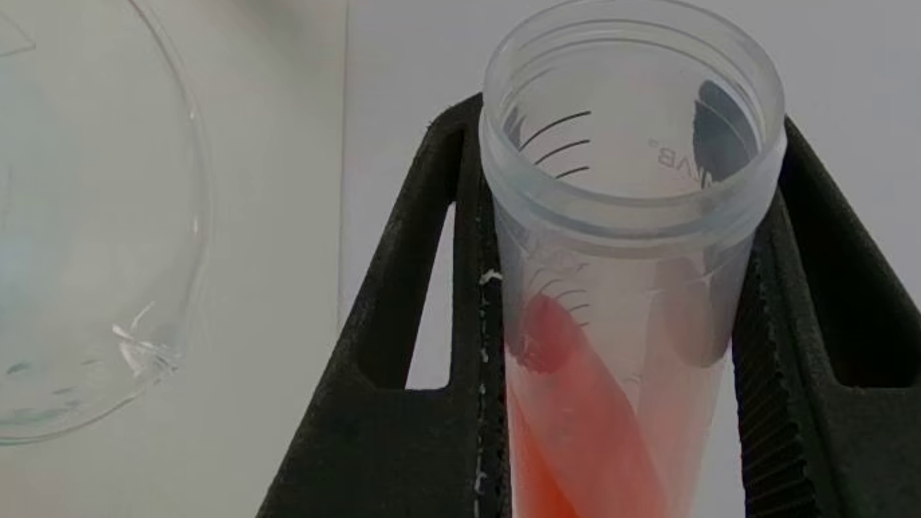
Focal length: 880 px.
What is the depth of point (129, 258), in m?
0.25
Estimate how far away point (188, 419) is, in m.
0.30
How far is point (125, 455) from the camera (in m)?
0.27
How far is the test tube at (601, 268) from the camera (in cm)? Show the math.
Physical size ≈ 2.8 cm
Opposite edges: (500, 263), (745, 276)
Apparent size = √((745 − 500)² + (276 − 263)²) = 245 px
Depth = focal length × physical size / apparent size = 880 × 2.8 / 245 = 10.1 cm
